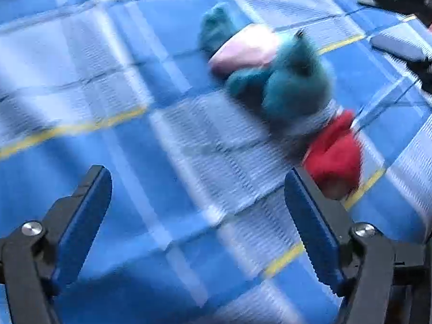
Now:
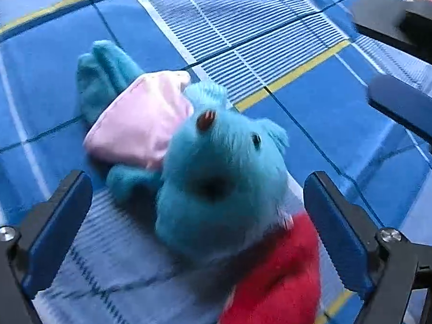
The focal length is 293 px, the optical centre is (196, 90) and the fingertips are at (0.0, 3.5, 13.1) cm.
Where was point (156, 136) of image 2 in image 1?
[265, 51]
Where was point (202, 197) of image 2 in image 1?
[298, 75]
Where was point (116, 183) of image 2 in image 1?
[236, 80]
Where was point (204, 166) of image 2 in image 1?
[300, 57]
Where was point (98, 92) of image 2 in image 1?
[220, 32]
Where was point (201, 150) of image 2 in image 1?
[300, 47]
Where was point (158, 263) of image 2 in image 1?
[260, 131]
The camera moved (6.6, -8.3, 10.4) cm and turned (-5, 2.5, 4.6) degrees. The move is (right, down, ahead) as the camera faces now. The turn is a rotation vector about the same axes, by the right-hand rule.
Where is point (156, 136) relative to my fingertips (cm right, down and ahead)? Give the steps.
Same point in image 1: (265, 51)
Lens distortion: small
Without the rotation = (265, 51) rotated by (5, -2.5, -4.6) degrees = (248, 20)
Shift in y = 20 - 136 = -116 px
Pixels from centre = 20 - 90 = -70 px
Depth = (focal length × move down - pixels from centre × move ahead) / shift = (293 × (-8.3) - (-70) × 10.4) / (-116) = (-2431.9 - (-728)) / (-116) = -1703.9 / (-116) = 14.7 cm
Right of the camera = (x - centre x) × depth / focal length = (156 - 196) × 14.7 / 293 = -2.0 cm
Down from the camera = (y - centre y) × depth / focal length = (136 - 90) × 14.7 / 293 = 2.3 cm
From the fingertips = (right, down, depth) - fingertips = (-2.0, 2.3, 14.7) - (0.0, 3.5, 13.1) = (-2.0, -1.2, 1.6) cm
Between the fingers? no
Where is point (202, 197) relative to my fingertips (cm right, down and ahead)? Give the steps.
Same point in image 1: (298, 75)
Lens distortion: small
Without the rotation = (298, 75) rotated by (5, -2.5, -4.6) degrees = (282, 42)
Shift in y = 42 - 197 = -155 px
Pixels from centre = 42 - 90 = -48 px
Depth = (focal length × move down - pixels from centre × move ahead) / shift = (293 × (-8.3) - (-48) × 10.4) / (-155) = (-2431.9 - (-499.2)) / (-155) = -1932.7 / (-155) = 12.5 cm
Right of the camera ≈ 0.3 cm
Down from the camera ≈ 4.8 cm
From the fingertips = (right, down, depth) - fingertips = (0.3, 4.8, 12.5) - (0.0, 3.5, 13.1) = (0.3, 1.3, -0.6) cm
Between the fingers? maybe
